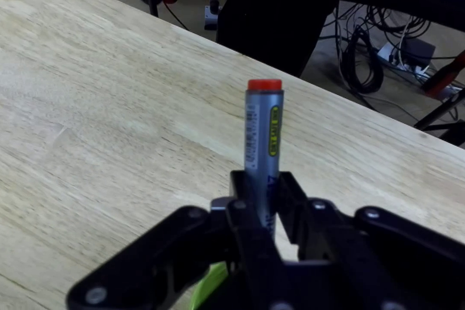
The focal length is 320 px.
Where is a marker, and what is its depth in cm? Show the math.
Pixel: (265, 91)
Edge pixels: (244, 156), (278, 158)
Apparent size = sqrt((278 - 244)**2 + (158 - 156)**2) = 34 px
Actual size ~ 1.7 cm
Depth = focal length * actual size / apparent size = 320 * 1.7 / 34 = 16.0 cm
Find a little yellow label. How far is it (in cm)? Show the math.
Pixel: (274, 112)
Edge pixels: (273, 156), (275, 106)
Apparent size = sqrt((275 - 273)**2 + (156 - 106)**2) = 50 px
Actual size ~ 2.5 cm
Depth = focal length * actual size / apparent size = 320 * 2.5 / 50 = 16.0 cm
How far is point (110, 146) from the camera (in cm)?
33.9
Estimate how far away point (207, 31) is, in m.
1.403
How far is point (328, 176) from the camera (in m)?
0.337
